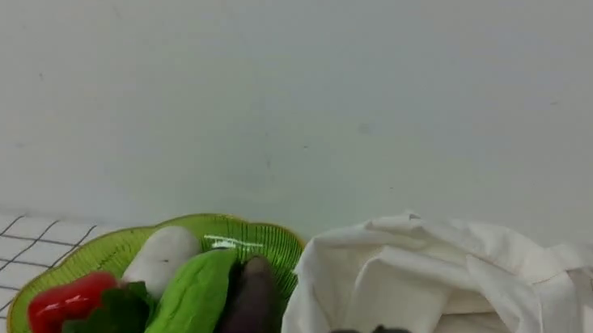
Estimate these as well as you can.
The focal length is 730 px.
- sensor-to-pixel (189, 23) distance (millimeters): 611
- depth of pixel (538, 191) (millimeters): 586
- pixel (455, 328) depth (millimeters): 519
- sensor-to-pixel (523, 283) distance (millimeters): 478
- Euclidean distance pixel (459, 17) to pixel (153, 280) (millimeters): 297
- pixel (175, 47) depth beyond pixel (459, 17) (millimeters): 96
